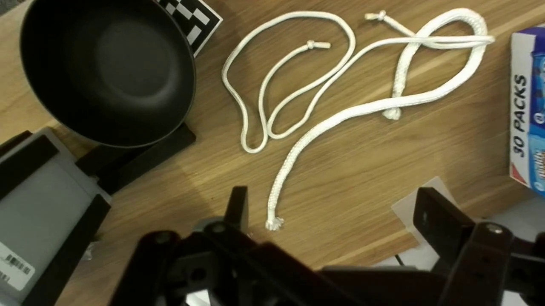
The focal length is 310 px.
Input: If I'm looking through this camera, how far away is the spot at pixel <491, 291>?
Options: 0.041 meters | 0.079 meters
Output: 0.079 meters
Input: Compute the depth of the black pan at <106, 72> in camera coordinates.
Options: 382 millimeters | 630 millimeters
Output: 382 millimeters
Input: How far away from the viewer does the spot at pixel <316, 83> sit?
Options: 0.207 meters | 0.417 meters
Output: 0.417 meters
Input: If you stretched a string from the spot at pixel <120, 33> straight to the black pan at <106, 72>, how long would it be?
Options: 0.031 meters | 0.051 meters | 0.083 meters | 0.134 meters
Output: 0.051 meters
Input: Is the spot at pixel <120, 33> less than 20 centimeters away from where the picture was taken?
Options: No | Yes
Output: No
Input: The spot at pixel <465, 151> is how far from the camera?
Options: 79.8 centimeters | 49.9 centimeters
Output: 49.9 centimeters
